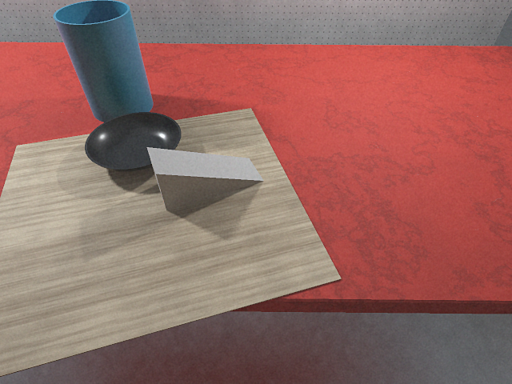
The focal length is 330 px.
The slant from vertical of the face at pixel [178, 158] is 65°.
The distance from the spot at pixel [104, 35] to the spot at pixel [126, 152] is 6.1 inches.
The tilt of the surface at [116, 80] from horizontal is 90°.
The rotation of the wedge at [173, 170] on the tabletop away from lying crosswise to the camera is 24°.
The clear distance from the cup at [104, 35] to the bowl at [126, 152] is 0.9 inches.
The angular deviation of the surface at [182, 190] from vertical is 0°.
